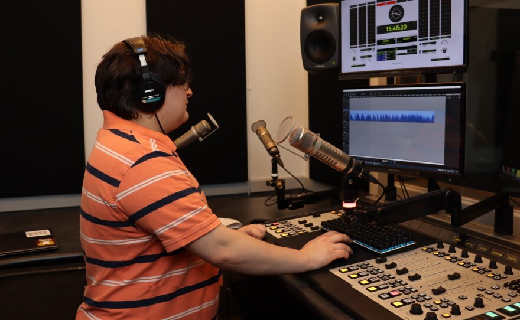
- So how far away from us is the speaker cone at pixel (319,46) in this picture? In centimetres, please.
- 326.4 cm
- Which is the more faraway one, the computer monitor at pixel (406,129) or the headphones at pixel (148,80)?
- the computer monitor
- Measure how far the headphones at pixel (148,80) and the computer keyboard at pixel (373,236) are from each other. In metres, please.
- 0.871 m
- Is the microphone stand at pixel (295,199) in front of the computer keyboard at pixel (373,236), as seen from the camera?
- no
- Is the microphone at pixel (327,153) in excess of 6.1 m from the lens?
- no
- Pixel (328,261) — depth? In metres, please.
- 2.249 m
